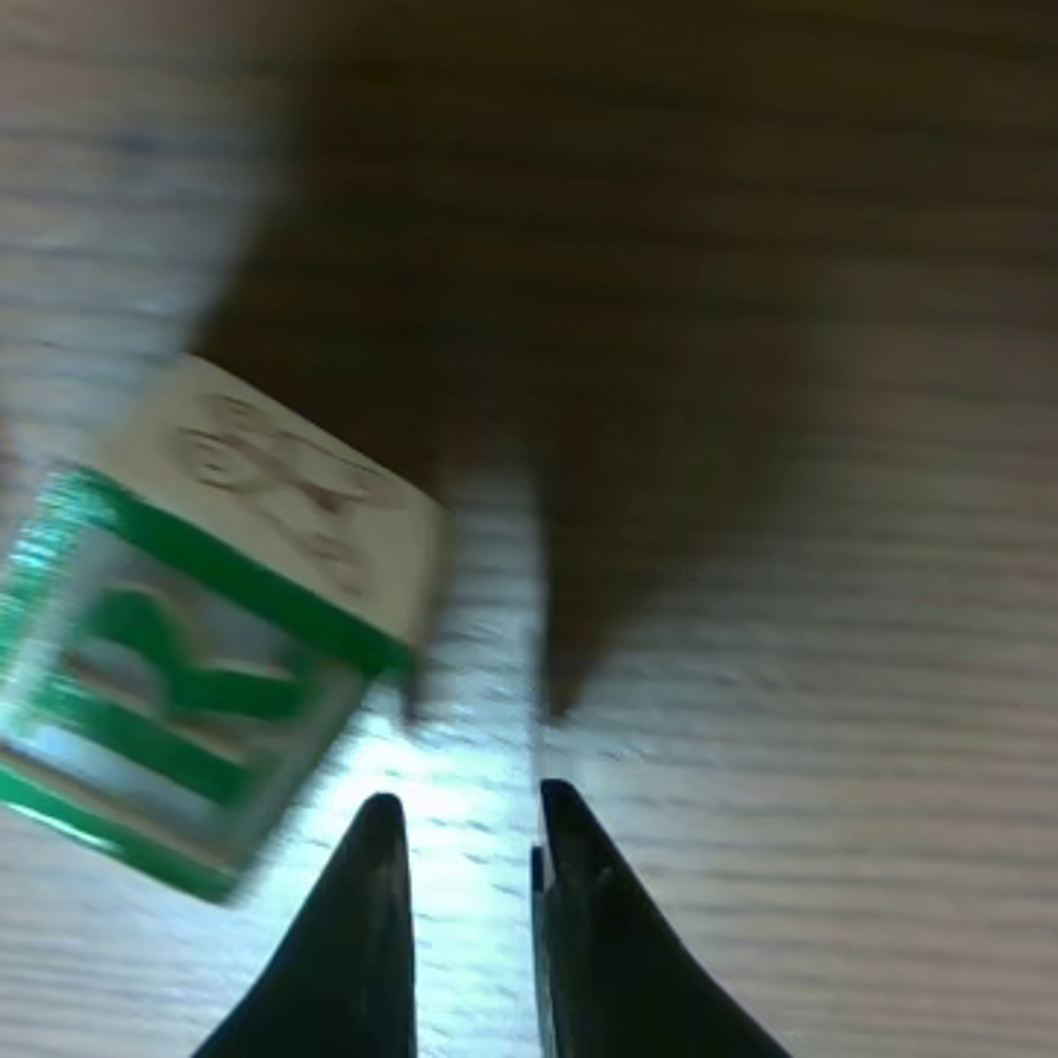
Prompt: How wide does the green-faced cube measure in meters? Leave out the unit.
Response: 0.027

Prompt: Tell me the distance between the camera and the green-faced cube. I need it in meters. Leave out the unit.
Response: 0.070

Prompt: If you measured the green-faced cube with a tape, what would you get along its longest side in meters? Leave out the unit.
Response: 0.041

